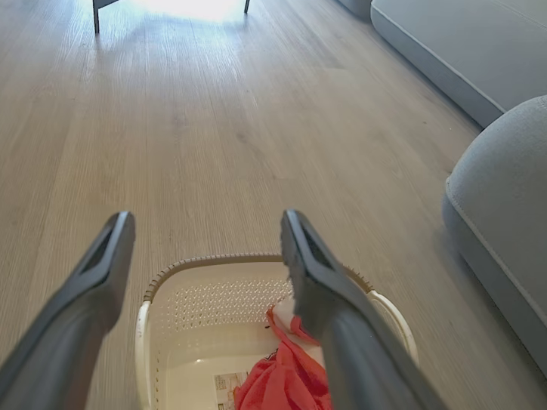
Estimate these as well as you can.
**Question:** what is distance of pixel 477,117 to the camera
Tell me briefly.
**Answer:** From where the picture was taken, pixel 477,117 is about 121.6 centimetres away.

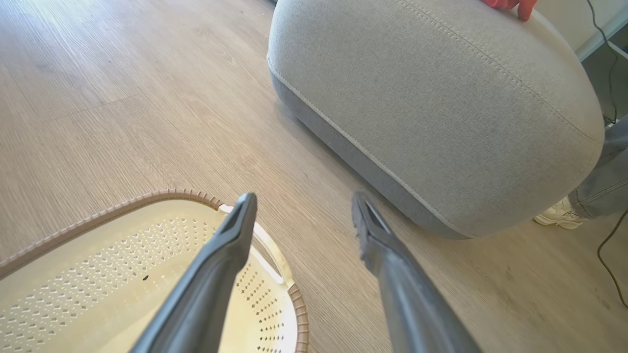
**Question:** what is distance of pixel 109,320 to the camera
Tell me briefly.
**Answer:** From where the picture was taken, pixel 109,320 is about 28.2 centimetres away.

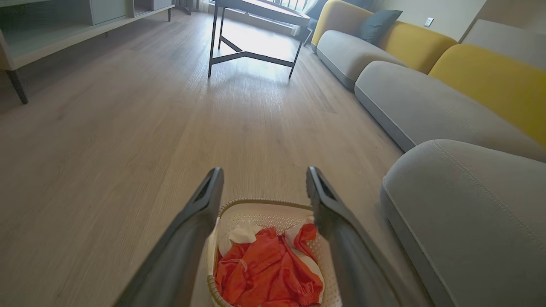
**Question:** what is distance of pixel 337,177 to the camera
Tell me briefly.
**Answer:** From where the picture was taken, pixel 337,177 is about 89.7 centimetres away.

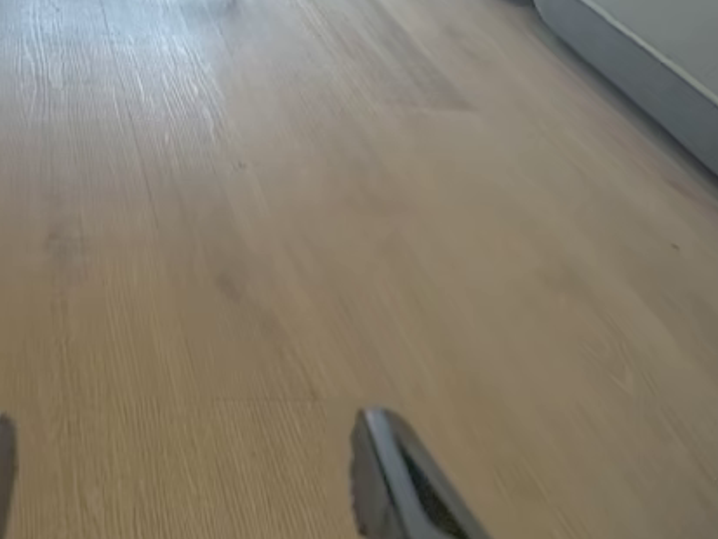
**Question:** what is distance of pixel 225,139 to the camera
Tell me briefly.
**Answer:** From where the picture was taken, pixel 225,139 is about 106.6 centimetres away.

